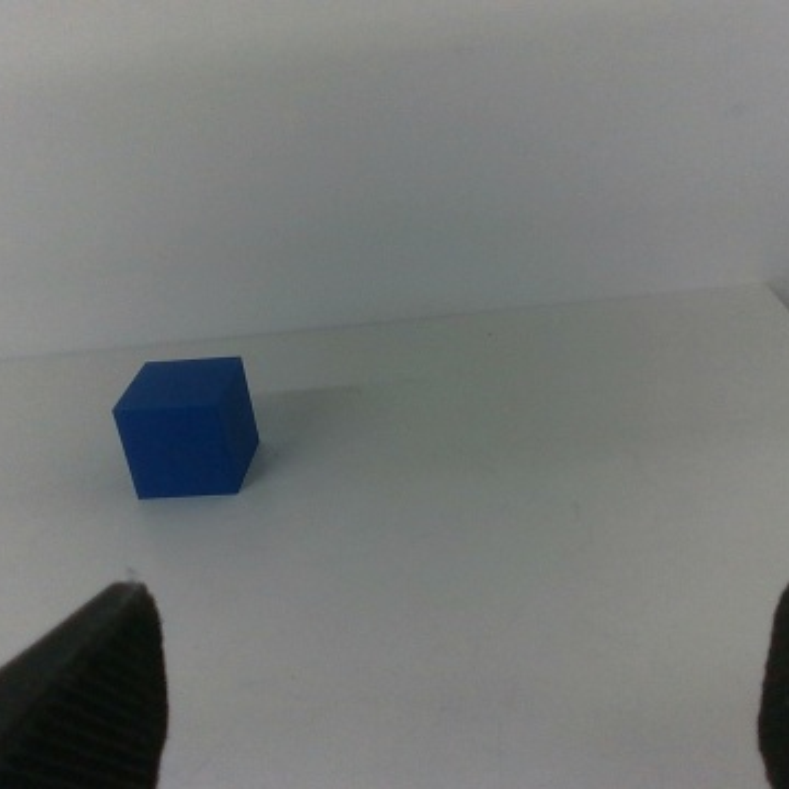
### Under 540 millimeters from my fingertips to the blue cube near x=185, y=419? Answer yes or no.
yes

